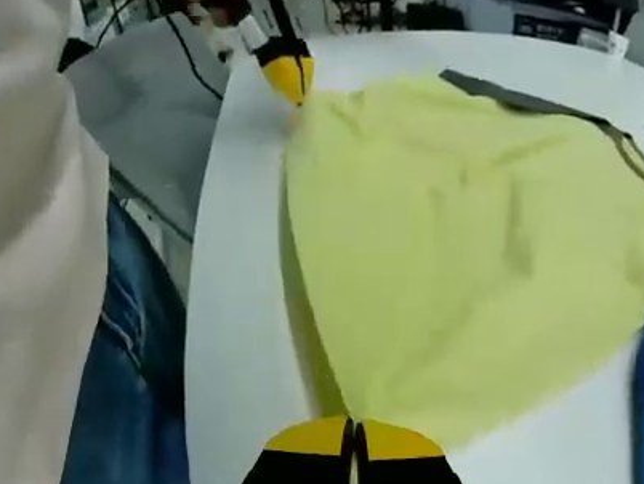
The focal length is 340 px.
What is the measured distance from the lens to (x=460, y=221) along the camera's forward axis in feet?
0.720

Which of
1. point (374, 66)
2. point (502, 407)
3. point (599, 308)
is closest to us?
point (502, 407)

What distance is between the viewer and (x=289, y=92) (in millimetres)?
290

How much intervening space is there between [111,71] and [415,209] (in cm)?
35.5

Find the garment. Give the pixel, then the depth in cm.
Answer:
(473, 247), 20.4 cm

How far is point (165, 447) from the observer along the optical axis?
0.468 ft

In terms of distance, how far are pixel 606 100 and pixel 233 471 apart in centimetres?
66.4

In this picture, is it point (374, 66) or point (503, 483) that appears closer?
point (503, 483)

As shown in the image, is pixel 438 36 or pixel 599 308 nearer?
pixel 599 308

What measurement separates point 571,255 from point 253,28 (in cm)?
31.4

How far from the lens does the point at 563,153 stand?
26.5 centimetres

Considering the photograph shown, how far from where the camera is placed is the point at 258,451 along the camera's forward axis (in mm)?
140

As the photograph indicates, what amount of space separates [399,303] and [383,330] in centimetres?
2.0

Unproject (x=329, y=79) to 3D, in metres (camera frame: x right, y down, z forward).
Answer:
(0.007, -0.231, 0.443)

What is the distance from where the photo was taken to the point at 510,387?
13.7cm

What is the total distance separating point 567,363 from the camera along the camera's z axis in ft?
0.454

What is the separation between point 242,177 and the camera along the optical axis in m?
0.296

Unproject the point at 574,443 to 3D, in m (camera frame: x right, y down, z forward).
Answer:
(0.125, 0.100, 0.112)
